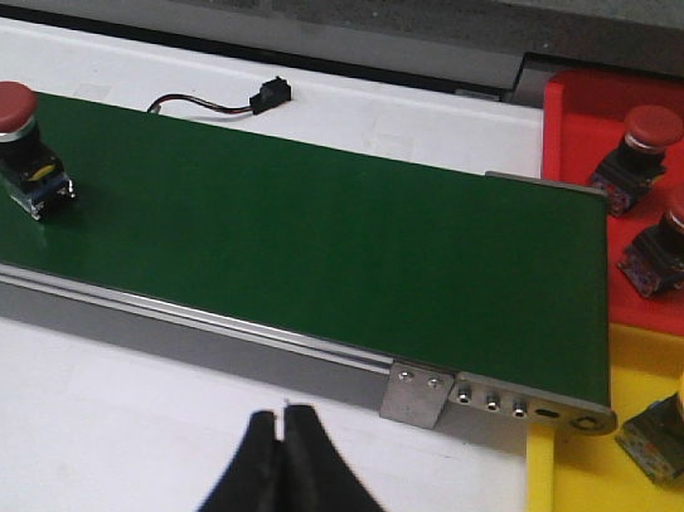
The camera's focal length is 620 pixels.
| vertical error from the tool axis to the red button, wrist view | up by 0.034 metres |
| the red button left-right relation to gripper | left |
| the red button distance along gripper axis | 0.247 metres |
